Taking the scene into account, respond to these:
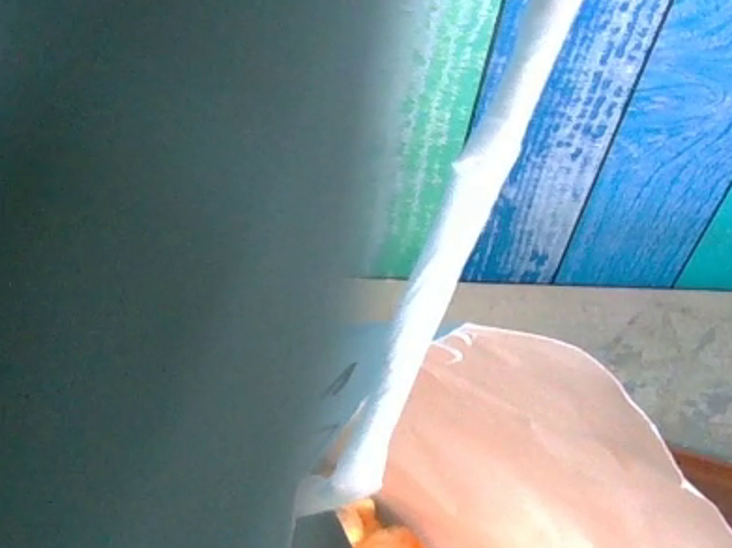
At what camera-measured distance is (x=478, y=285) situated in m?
0.546

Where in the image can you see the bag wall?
[577,519]

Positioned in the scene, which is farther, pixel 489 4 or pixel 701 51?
pixel 701 51

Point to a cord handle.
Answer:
(502, 144)

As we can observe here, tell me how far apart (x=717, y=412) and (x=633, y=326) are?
0.077 m

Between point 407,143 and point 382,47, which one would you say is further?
point 407,143

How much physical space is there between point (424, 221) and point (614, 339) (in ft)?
0.505

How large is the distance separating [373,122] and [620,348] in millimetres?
230

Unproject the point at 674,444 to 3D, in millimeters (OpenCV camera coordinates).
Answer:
(187, 104, 468)

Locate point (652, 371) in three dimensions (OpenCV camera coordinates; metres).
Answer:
(0.189, 0.065, 0.510)

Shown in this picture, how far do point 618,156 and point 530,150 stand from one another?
0.195 feet

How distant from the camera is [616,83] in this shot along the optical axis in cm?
46.6

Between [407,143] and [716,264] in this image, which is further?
[716,264]

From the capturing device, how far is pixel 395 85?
451 millimetres

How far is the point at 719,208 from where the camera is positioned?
0.543m

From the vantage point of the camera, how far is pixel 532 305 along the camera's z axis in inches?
21.21

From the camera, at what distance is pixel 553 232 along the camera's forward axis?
0.546 meters

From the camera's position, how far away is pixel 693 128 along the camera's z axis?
49.5 centimetres

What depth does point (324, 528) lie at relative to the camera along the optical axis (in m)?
0.080
